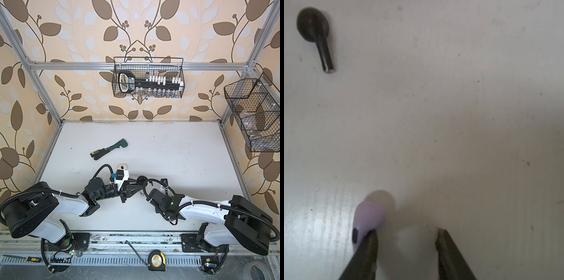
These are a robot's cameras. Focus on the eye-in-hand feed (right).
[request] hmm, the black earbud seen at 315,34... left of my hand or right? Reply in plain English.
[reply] From the hand's current position, the black earbud seen at 315,34 is to the left.
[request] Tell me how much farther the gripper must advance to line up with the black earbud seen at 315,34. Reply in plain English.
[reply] Along where the gripper points, the separation between its tips and the black earbud seen at 315,34 is 1.8 in.
